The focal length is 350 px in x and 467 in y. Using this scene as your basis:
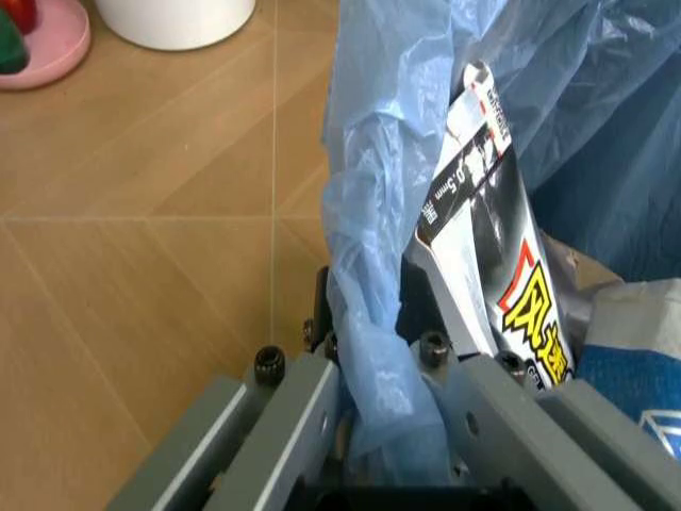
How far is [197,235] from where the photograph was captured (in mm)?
545

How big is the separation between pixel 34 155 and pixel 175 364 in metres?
0.388

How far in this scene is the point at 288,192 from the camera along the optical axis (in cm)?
60.1

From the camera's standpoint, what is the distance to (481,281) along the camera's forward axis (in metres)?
0.122

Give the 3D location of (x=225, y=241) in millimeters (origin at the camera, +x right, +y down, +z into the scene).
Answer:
(-174, -20, 547)

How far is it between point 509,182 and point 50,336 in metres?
0.561

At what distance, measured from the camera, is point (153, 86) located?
67.4cm

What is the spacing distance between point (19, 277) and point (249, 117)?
1.315ft

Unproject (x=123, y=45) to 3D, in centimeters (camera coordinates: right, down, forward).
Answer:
(-43.9, -33.2, 71.4)

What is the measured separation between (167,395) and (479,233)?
44.0 centimetres

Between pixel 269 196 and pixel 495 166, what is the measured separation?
0.506m

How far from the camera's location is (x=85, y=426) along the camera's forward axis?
41.7 cm

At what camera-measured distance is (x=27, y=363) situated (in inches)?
17.32

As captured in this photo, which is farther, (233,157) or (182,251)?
(233,157)

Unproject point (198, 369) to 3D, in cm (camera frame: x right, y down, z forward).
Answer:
(-18.2, 11.2, 46.0)

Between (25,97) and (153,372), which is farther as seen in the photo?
(25,97)

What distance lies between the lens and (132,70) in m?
0.687

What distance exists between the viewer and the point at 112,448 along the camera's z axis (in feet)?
1.346

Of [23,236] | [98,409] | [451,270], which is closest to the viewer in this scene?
[451,270]

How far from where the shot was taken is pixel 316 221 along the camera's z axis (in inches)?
22.83

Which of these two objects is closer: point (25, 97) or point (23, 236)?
point (23, 236)

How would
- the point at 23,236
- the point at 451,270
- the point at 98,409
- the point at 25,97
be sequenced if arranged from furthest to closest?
1. the point at 25,97
2. the point at 23,236
3. the point at 98,409
4. the point at 451,270

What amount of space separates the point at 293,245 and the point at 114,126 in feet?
1.227
